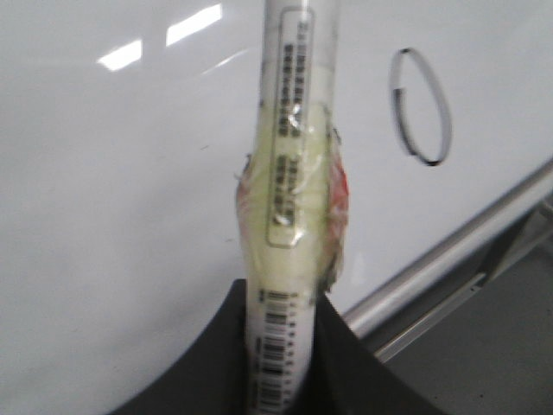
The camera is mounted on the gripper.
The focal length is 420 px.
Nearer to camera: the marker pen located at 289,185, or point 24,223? The marker pen located at 289,185
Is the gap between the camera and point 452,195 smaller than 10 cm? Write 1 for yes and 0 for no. 0
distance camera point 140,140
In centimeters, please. 17.5 cm
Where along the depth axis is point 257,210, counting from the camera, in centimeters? 7.9 cm
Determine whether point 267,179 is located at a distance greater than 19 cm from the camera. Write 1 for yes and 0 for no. 0
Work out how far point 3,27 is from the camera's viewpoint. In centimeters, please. 15.0 cm
